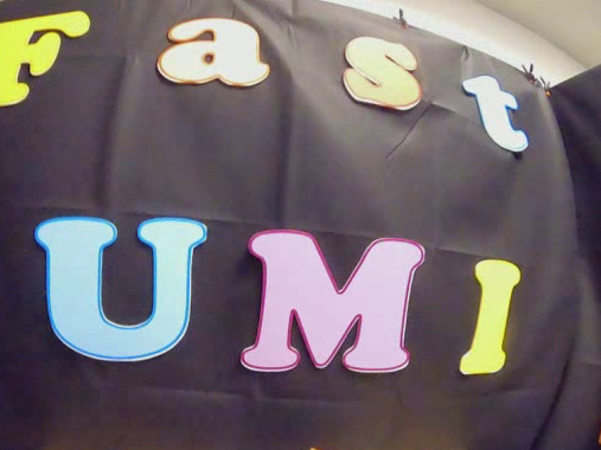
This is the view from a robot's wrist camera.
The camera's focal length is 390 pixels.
Prompt: Find the distance between the spot at pixel (360, 368) and the camera. A rough figure will do.
Response: 0.75 metres

Prompt: Can you tell me which is farther away, the spot at pixel (180, 62) or the spot at pixel (18, 141)?
Response: the spot at pixel (180, 62)

Prompt: The spot at pixel (94, 66): less than 0.4 metres from camera?
Response: no

Prompt: depth of the spot at pixel (228, 430)
A rough figure will do.
Response: 0.70 metres

Prompt: what's the real distance the spot at pixel (18, 141) to the spot at pixel (94, 66)
A rough figure will do.
Response: 0.24 metres

Prompt: At what distance from the camera does the spot at pixel (282, 68) appear? A rough figure will do.
Response: 0.76 metres

